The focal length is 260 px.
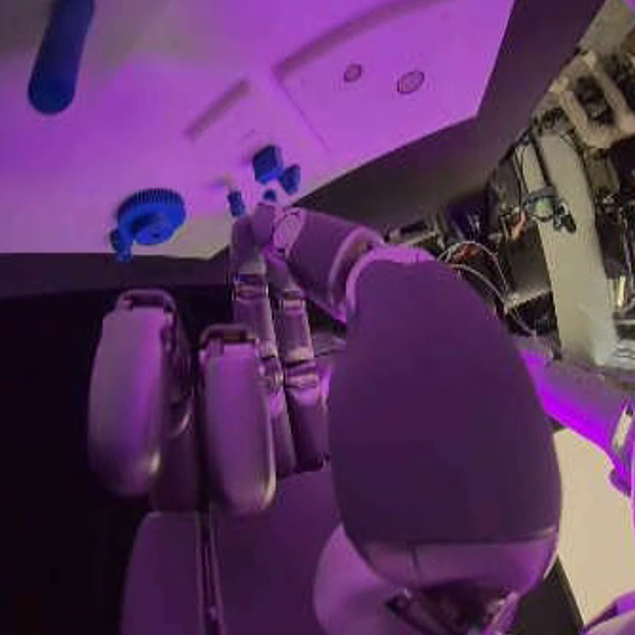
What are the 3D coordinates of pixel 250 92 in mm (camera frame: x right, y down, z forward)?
(-42, -107, 128)

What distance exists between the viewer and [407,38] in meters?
0.112

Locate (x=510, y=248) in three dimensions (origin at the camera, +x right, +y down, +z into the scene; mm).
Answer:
(1091, -321, 1175)

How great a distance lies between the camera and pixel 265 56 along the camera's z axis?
10.8 cm

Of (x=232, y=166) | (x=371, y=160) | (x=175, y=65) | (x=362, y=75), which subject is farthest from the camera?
(x=371, y=160)

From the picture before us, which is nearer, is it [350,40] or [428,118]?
[350,40]

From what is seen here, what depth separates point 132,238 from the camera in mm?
194

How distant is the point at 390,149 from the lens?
0.247 meters

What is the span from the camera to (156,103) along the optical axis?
0.108 meters

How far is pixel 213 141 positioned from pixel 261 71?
56 mm

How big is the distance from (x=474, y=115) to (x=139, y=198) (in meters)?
0.329

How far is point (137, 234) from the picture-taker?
185mm

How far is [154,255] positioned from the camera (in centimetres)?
28.4

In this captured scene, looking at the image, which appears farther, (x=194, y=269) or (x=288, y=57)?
(x=194, y=269)

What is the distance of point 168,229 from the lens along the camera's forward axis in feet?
0.660

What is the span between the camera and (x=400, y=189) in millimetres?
375

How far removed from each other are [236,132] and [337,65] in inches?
2.97

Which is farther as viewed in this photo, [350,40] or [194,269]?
[194,269]

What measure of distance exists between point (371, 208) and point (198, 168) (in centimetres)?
31.1

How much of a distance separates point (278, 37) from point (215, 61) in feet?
0.109

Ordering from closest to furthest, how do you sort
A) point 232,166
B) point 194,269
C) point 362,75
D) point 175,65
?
point 175,65 < point 362,75 < point 232,166 < point 194,269

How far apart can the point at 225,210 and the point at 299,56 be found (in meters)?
0.163

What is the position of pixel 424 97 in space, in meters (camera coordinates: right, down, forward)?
(0.087, -0.148, 0.172)
